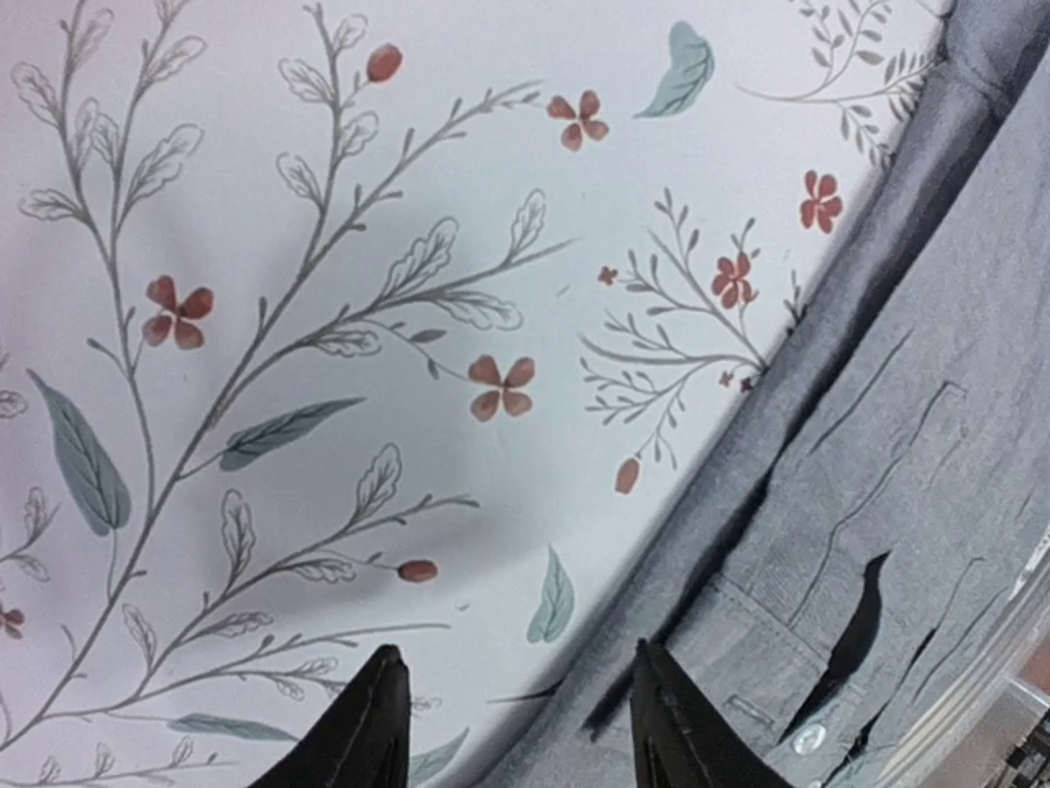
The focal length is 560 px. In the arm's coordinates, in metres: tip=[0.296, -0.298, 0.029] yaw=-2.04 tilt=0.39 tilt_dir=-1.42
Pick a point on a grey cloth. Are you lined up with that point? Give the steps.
Grey cloth: pixel (891, 439)
Going straight down, the gripper lands at: (486, 599)
Gap right in the picture ≈ 0.121 m
Gap up in the picture ≈ 0.024 m
Picture right, in the arm's axes = (cos(yaw), sin(yaw)) = (cos(-2.04), sin(-2.04)) = (-0.452, -0.892)
Picture up, in the arm's axes = (-sin(yaw), cos(yaw)) = (0.892, -0.452)
Move = gap right · picture right + gap up · picture up = 0.121 · (-0.452, -0.892) + 0.024 · (0.892, -0.452) = (-0.033, -0.119) m
Target = tip + move = (0.296, -0.298) + (-0.033, -0.119) = (0.263, -0.417) m
Length of the move = √((-0.033)² + (-0.119)²) = 0.123 m
Lined up (within 0.02 m)? 0.123 ≥ 0.02, so no
